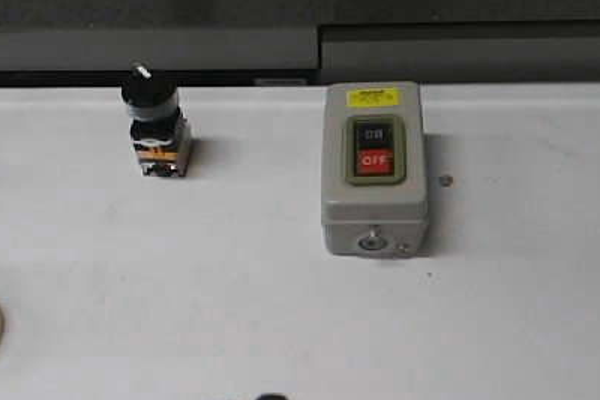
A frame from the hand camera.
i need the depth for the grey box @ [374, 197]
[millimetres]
That's 401 millimetres.
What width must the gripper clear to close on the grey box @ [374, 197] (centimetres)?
Close to 5.6 centimetres.
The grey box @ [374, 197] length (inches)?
Looks like 4.2 inches.
